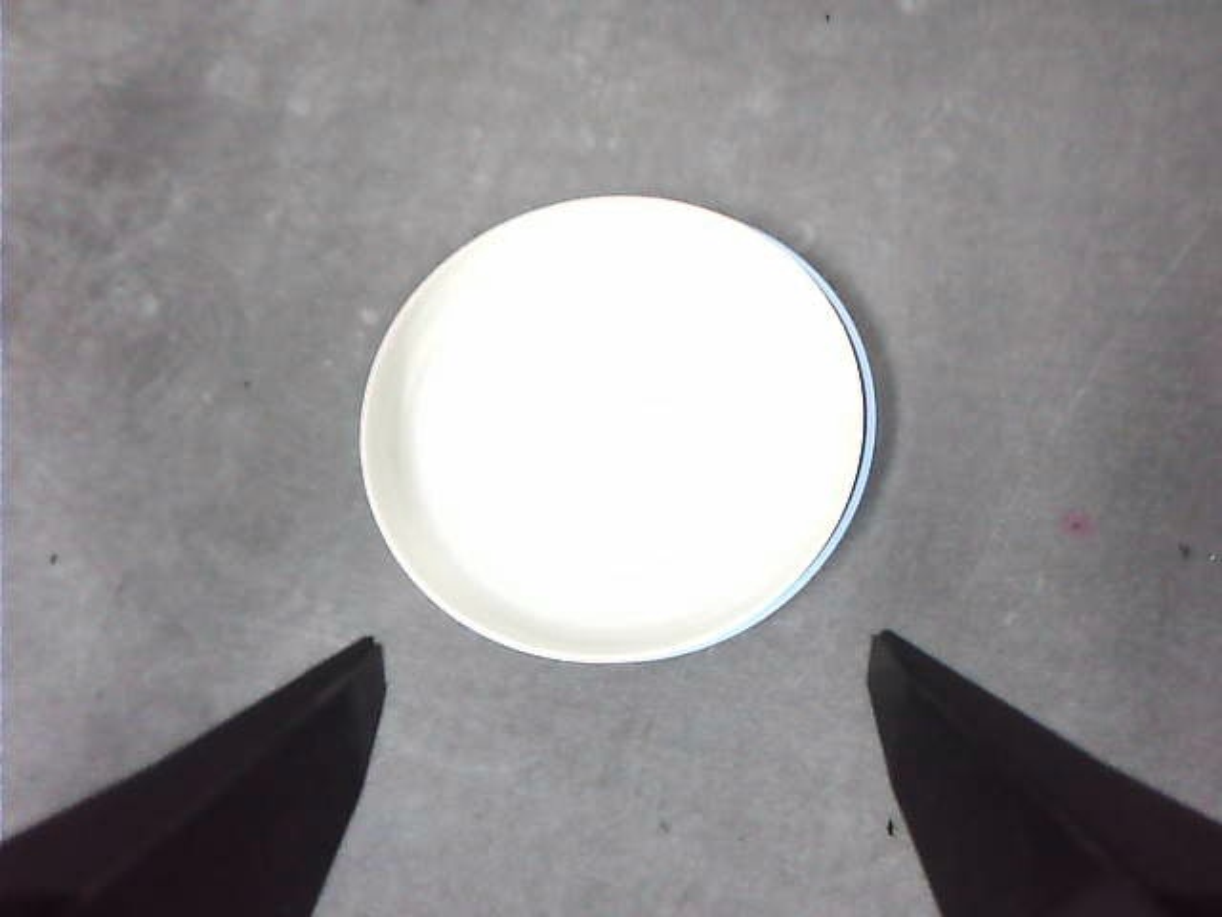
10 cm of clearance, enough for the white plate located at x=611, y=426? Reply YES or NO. NO
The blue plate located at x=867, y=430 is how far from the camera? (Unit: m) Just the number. 0.337
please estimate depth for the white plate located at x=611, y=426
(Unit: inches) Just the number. 14.7
